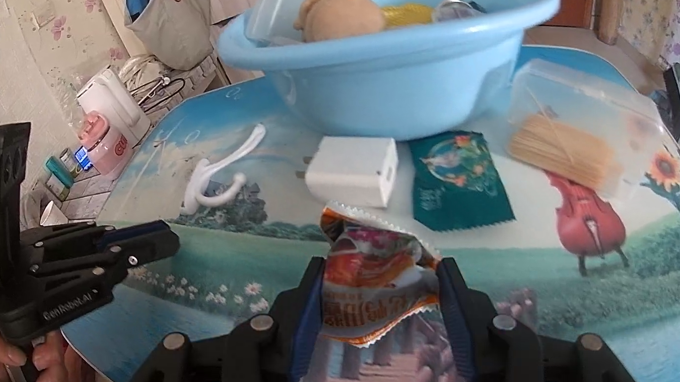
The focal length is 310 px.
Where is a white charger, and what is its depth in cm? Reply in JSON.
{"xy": [355, 171], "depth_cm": 16.4}
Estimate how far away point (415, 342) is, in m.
0.123
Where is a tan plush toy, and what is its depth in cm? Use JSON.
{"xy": [327, 14], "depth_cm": 13.8}
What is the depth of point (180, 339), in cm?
6.2
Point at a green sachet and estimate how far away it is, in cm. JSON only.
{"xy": [459, 191], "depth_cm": 16.4}
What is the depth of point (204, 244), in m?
0.182
